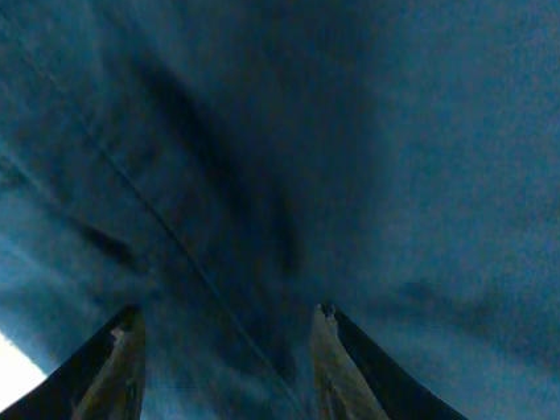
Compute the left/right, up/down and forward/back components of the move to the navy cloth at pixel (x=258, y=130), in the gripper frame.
right: 8 mm, up: 37 mm, forward: 33 mm

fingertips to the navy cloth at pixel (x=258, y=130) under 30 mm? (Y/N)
N

